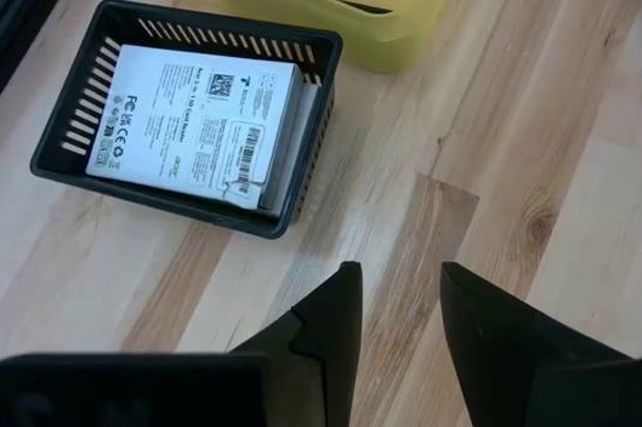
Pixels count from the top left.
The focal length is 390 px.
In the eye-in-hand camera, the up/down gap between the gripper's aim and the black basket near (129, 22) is 8.4 centimetres up.
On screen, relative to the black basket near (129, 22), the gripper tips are lower.
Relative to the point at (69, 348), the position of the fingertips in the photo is higher.
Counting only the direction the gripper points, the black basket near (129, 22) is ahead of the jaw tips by 16.6 centimetres.
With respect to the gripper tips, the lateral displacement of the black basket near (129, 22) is 15.7 centimetres to the left.
